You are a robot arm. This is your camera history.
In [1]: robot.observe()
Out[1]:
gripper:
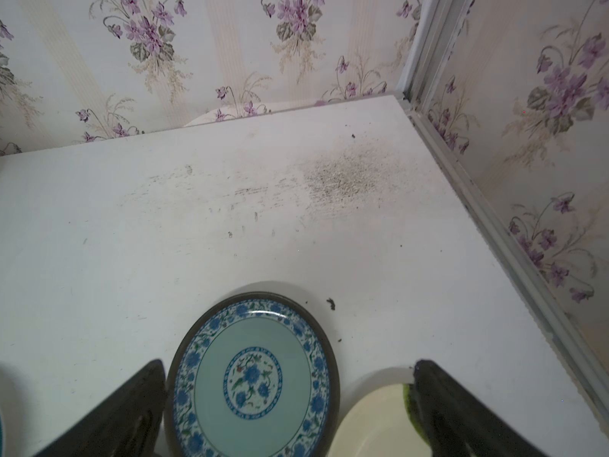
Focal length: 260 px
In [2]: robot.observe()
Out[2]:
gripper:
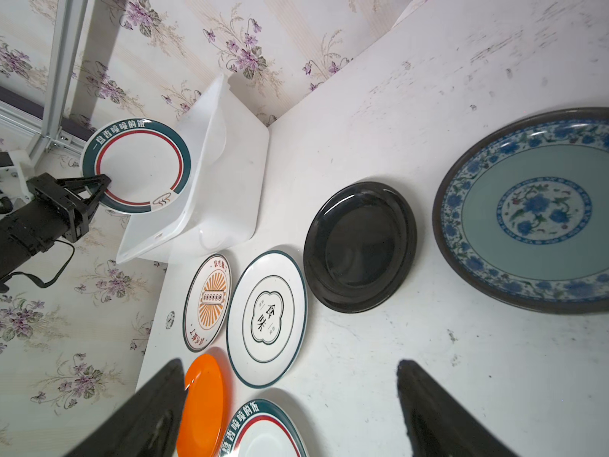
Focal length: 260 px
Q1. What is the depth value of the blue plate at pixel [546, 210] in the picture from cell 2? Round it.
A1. ~21 cm

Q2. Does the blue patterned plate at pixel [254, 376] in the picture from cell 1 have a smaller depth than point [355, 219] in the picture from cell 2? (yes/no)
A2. Yes

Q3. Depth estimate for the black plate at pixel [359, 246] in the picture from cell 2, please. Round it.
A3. ~32 cm

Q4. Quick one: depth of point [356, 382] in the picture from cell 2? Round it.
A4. ~27 cm

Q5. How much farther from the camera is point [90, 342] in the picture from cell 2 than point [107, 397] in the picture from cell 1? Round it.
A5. 41 cm

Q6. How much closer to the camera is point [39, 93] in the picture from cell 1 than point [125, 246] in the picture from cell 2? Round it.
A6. 26 cm

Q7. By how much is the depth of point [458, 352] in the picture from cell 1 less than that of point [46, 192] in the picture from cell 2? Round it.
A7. 8 cm

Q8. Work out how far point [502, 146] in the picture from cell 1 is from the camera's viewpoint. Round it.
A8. ~36 cm

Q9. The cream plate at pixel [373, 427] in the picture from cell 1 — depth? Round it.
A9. ~22 cm

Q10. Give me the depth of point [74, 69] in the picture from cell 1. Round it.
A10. ~36 cm

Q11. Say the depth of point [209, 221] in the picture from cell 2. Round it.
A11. ~42 cm

